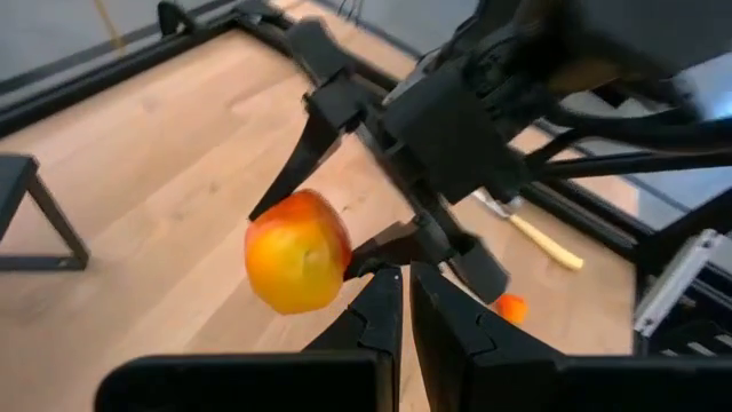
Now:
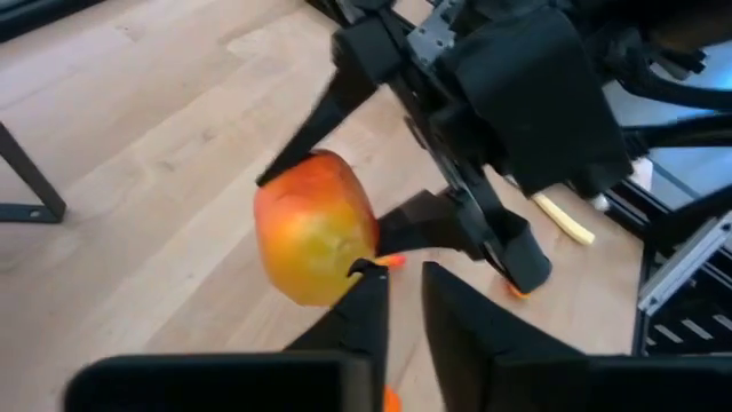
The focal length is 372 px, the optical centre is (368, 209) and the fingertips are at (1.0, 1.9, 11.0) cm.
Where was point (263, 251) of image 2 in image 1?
[246, 266]
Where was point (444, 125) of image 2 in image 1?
[391, 157]
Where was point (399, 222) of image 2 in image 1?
[367, 245]
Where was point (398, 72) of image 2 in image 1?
[361, 122]
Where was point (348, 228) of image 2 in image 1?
[314, 246]
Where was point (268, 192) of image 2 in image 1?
[256, 223]
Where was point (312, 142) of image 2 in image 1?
[295, 183]
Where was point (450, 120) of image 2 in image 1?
[394, 153]
